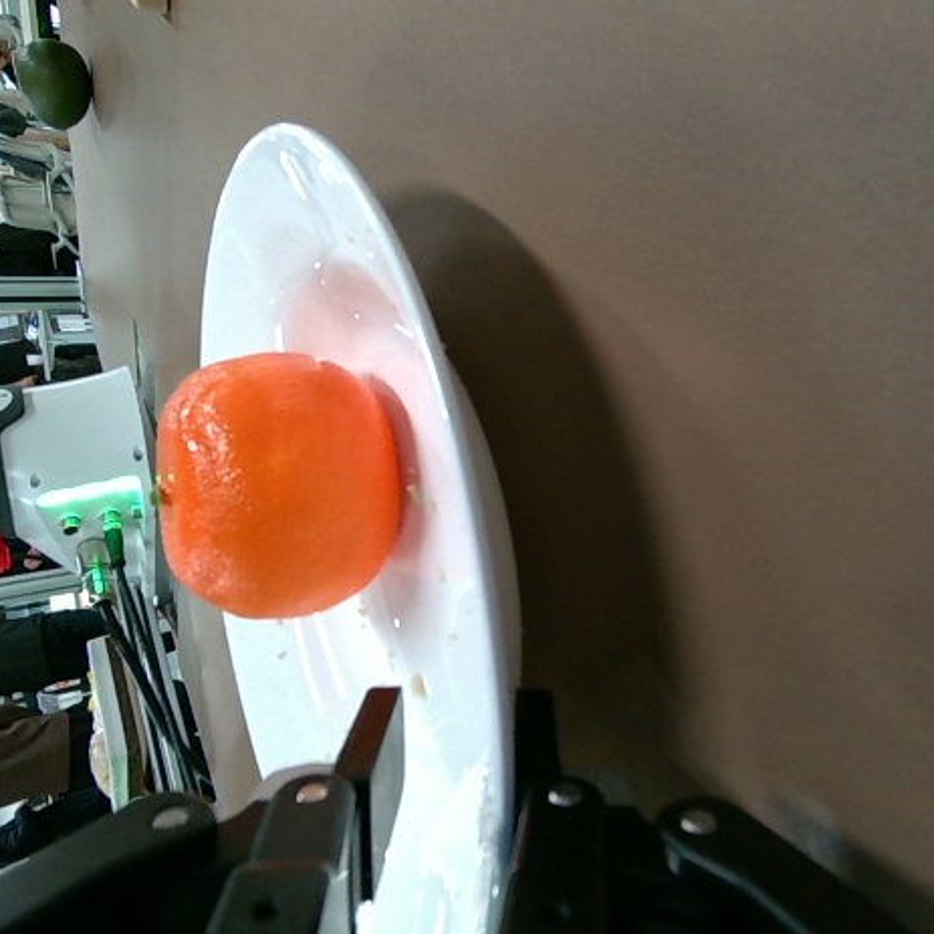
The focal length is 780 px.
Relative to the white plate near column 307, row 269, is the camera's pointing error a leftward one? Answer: No
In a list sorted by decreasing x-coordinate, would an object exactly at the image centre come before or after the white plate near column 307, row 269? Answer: Before
